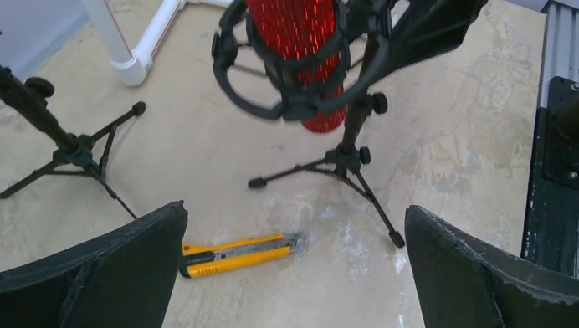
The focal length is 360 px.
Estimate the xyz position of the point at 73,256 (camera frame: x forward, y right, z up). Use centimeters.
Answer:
(9.3, -5.4, -2.3)

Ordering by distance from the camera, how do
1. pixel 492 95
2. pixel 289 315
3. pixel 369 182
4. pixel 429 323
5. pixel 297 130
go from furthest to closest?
pixel 492 95, pixel 297 130, pixel 369 182, pixel 289 315, pixel 429 323

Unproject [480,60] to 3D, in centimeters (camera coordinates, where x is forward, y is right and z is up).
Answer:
(57.1, 31.9, 17.2)

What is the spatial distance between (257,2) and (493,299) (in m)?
0.129

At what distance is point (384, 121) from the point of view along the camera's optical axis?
509mm

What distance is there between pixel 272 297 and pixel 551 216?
0.371m

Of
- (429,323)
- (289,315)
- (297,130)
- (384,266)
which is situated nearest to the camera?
(429,323)

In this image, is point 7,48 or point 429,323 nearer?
point 429,323

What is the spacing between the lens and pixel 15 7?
50.5cm

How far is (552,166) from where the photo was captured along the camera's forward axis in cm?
47.1

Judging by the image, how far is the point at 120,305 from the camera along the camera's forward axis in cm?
10.1

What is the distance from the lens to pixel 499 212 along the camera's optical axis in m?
0.450

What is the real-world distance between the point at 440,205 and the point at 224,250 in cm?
27.3

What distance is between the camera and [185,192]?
1.482 ft

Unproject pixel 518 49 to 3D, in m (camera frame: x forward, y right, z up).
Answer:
(0.586, 0.397, 0.198)

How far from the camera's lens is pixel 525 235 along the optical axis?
1.431 feet

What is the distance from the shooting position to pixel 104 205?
0.442 meters

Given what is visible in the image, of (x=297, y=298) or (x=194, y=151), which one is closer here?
(x=297, y=298)

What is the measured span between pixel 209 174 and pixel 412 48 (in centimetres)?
30.8

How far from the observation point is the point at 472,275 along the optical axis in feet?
0.279

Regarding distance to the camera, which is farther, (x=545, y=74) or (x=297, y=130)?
(x=545, y=74)

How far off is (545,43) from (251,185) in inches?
22.54

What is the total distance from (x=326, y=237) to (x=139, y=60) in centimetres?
34.2
